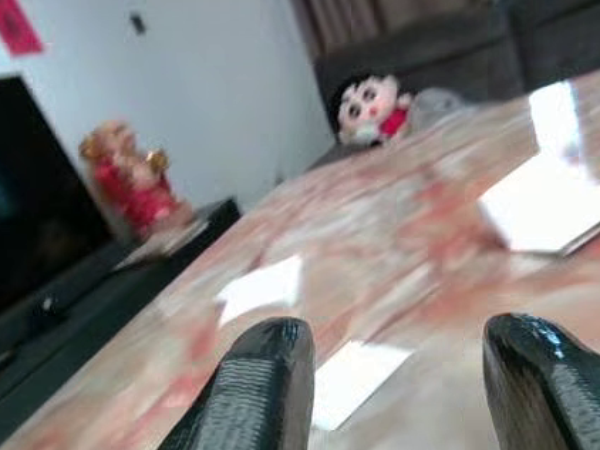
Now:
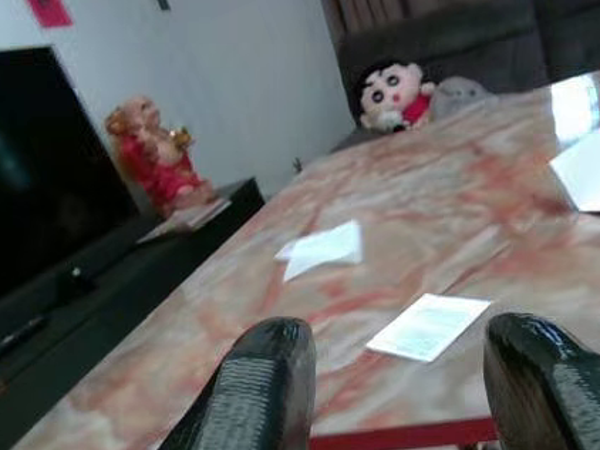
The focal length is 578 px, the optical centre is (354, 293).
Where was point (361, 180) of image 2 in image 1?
[316, 207]
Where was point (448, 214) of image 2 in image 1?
[388, 249]
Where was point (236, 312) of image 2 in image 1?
[170, 359]
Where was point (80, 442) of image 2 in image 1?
out of view
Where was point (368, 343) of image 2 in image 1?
hidden
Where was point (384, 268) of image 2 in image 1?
[317, 311]
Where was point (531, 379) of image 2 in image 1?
on the gripper
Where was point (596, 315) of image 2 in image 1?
hidden
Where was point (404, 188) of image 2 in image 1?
[354, 218]
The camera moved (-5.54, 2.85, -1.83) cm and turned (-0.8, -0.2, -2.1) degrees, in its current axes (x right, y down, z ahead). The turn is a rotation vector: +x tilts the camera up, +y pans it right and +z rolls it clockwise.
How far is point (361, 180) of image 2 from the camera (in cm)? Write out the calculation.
In image 1: (316, 207)
Lens distortion: small
Corrected for the turn = (316, 207) rotated by (0.8, 0.2, 2.1) degrees = (321, 197)
Disparity in x = 321 - 361 = -40 px
Pixels from centre = 321 - 354 = -33 px
Depth = (focal length · move right - pixels from centre · move ahead) / disparity = (578 · (-5.54) - (-33) · (-1.83)) / (-40) = (-3202.12 - 60.39) / (-40) = -3262.51 / (-40) = 81.6 cm
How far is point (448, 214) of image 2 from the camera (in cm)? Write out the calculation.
In image 1: (388, 249)
Lens distortion: small
Corrected for the turn = (388, 249) rotated by (0.8, 0.2, 2.1) degrees = (392, 242)
Disparity in x = 392 - 448 = -56 px
Pixels from centre = 392 - 354 = 38 px
Depth = (focal length · move right - pixels from centre · move ahead) / disparity = (578 · (-5.54) - 38 · (-1.83)) / (-56) = (-3202.12 - (-69.54)) / (-56) = -3132.58 / (-56) = 55.9 cm
